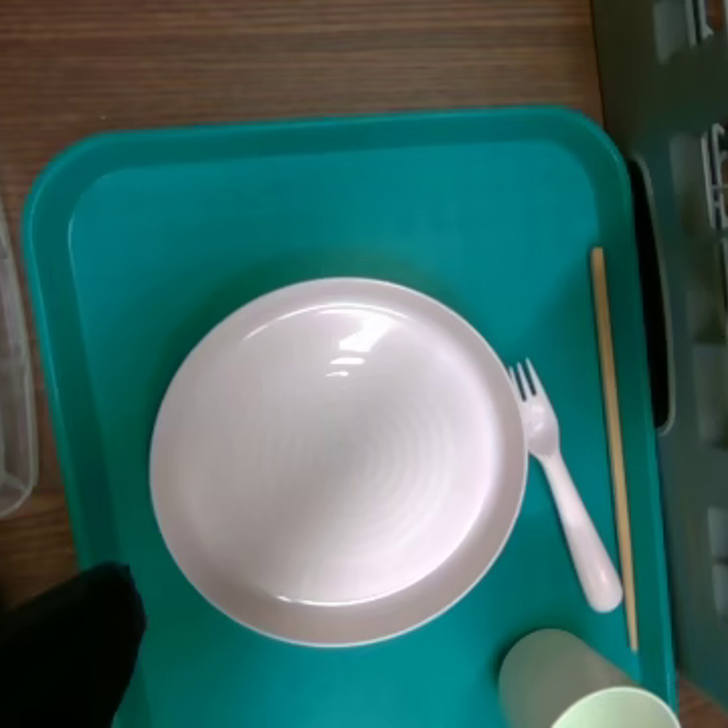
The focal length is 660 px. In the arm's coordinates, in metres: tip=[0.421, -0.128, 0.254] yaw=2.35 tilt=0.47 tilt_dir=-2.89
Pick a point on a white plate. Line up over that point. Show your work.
White plate: pixel (342, 458)
Spot straight below the gripper: (331, 404)
Offset right in the image ≈ 0.006 m
Offset up in the image ≈ -0.028 m
Image right, in the arm's axes = (cos(yaw), sin(yaw)) = (cos(2.35), sin(2.35)) = (-0.703, 0.711)
Image up, in the arm's axes = (-sin(yaw), cos(yaw)) = (-0.711, -0.703)
Move = offset right * image right + offset up * image up = 0.006 * (-0.703, 0.711) + (-0.028) * (-0.711, -0.703) = (0.016, 0.024) m
Goal = tip + move = (0.421, -0.128) + (0.016, 0.024) = (0.437, -0.104) m
Distance to move = sqrt(0.016^2 + 0.024^2) = 0.029 m
Lined up before the move (within 0.02 m)? 0.029 >= 0.02, so no
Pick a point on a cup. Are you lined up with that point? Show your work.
Cup: pixel (563, 688)
Spot straight below the gripper: (331, 404)
Offset right in the image ≈ 0.103 m
Offset up in the image ≈ -0.129 m
Image right, in the arm's axes = (cos(yaw), sin(yaw)) = (cos(2.35), sin(2.35)) = (-0.703, 0.711)
Image up, in the arm's axes = (-sin(yaw), cos(yaw)) = (-0.711, -0.703)
Move = offset right * image right + offset up * image up = 0.103 * (-0.703, 0.711) + (-0.129) * (-0.711, -0.703) = (0.019, 0.164) m
Goal = tip + move = (0.421, -0.128) + (0.019, 0.164) = (0.440, 0.036) m
Distance to move = sqrt(0.019^2 + 0.164^2) = 0.165 m
Lined up (within 0.02 m)? 0.165 >= 0.02, so no
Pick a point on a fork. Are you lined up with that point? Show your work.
Fork: pixel (599, 579)
Spot straight below the gripper: (331, 404)
Offset right in the image ≈ 0.151 m
Offset up in the image ≈ -0.104 m
Image right, in the arm's axes = (cos(yaw), sin(yaw)) = (cos(2.35), sin(2.35)) = (-0.703, 0.711)
Image up, in the arm's axes = (-sin(yaw), cos(yaw)) = (-0.711, -0.703)
Move = offset right * image right + offset up * image up = 0.151 * (-0.703, 0.711) + (-0.104) * (-0.711, -0.703) = (-0.032, 0.180) m
Goal = tip + move = (0.421, -0.128) + (-0.032, 0.180) = (0.389, 0.052) m
Distance to move = sqrt((-0.032)^2 + 0.180^2) = 0.183 m
Lined up (within 0.02 m)? 0.183 >= 0.02, so no
